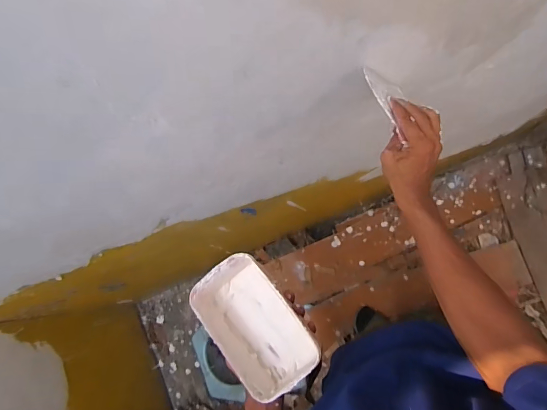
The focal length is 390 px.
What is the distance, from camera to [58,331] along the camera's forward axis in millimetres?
1198

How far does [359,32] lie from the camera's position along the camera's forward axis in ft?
1.439

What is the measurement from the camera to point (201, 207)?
2.606 ft

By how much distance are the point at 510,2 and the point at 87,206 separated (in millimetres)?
656

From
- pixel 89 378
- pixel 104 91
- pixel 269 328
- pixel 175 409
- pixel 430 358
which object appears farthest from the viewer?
pixel 175 409

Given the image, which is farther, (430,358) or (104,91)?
(430,358)

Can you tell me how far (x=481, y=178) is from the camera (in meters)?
1.375

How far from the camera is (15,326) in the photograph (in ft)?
3.532

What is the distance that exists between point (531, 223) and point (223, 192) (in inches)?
44.22

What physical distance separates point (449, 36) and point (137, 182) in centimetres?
48.7

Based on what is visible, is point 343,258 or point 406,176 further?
point 343,258

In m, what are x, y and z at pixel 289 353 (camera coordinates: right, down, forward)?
(0.024, 0.219, 0.561)

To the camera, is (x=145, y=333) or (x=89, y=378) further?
(x=145, y=333)

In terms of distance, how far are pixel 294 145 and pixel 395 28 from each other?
0.275 m

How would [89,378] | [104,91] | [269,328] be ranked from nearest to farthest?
1. [104,91]
2. [269,328]
3. [89,378]

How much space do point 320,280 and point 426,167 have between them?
950mm

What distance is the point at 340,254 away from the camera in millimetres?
1422

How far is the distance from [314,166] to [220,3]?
1.638ft

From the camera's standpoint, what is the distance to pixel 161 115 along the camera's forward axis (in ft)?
1.515

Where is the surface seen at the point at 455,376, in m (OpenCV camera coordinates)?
(0.216, 0.203, 0.433)

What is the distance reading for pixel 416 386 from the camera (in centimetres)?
40.1

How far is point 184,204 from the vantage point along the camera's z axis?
29.56 inches

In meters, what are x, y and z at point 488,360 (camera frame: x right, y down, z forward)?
(0.234, 0.169, 0.398)
